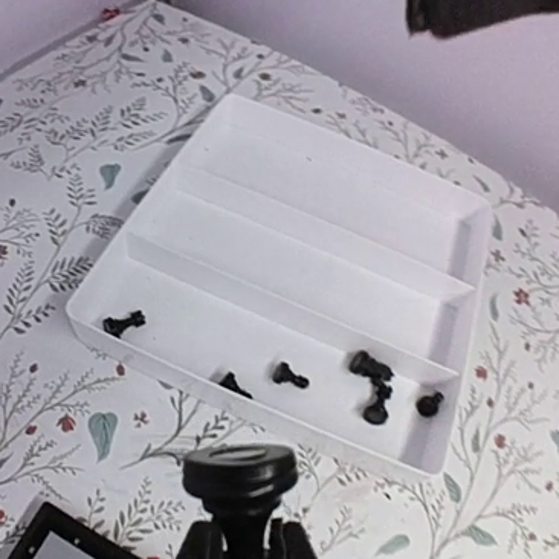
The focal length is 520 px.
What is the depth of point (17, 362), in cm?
33.5
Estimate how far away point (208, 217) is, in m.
0.423
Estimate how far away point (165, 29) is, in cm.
58.1
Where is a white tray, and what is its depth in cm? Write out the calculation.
Position in the image: (298, 246)
Edges: (136, 212), (467, 351)
Size in the image = sqrt((467 - 136)^2 + (351 - 212)^2) = 359 px
True size: about 27.0 cm
Depth = focal length * true size / size in the image = 520 * 27.0 / 359 = 39.1 cm
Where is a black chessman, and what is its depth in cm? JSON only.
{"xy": [115, 327], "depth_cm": 34.7}
